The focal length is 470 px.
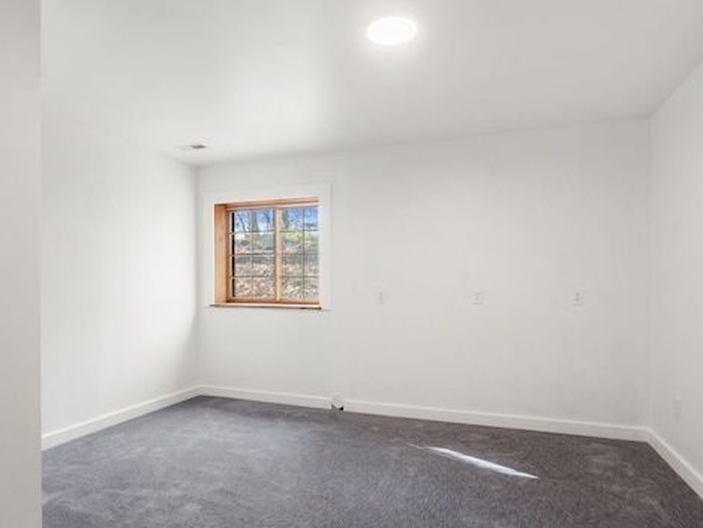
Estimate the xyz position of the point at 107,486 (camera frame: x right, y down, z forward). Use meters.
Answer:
(-1.38, 1.26, 2.56)

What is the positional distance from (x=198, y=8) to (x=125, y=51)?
606mm

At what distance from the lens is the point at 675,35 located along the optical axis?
234 cm

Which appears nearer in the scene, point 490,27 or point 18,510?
point 18,510

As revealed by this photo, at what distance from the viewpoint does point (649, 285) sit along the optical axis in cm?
347

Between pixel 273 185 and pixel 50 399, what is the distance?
100 inches

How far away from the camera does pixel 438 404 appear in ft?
12.9

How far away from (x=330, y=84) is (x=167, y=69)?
930 mm

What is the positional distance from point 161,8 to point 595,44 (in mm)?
2067

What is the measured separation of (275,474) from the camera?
276 cm

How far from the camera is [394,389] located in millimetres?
4062

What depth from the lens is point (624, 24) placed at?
223 centimetres

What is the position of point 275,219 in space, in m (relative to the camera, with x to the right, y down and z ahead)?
(-0.77, -0.44, 4.68)

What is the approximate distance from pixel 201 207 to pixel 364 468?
3.11 m

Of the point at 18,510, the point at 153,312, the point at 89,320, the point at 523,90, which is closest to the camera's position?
the point at 18,510

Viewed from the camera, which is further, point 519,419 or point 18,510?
point 519,419

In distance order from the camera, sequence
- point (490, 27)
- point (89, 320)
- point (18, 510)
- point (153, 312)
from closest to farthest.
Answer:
point (18, 510)
point (490, 27)
point (89, 320)
point (153, 312)

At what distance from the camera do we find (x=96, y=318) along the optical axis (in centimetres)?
360

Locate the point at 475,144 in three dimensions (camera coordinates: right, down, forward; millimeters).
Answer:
(1013, -972, 3906)

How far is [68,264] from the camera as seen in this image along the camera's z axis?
338 centimetres

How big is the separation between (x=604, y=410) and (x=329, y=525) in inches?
95.2

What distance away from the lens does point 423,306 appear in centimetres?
400

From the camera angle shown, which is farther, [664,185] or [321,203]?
[321,203]
